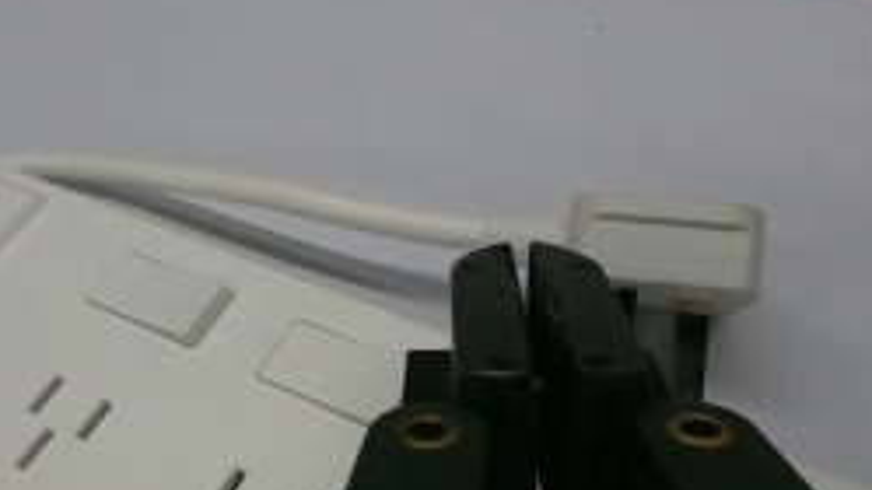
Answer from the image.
Input: If the power strip and the white plug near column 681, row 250 swapped places, on which side of the white plug would the power strip then be in the image, right or left?
Output: Right.
Input: Loading items starting from the right side of the image, is the white plug loaded before or after the power strip?
Output: Before.
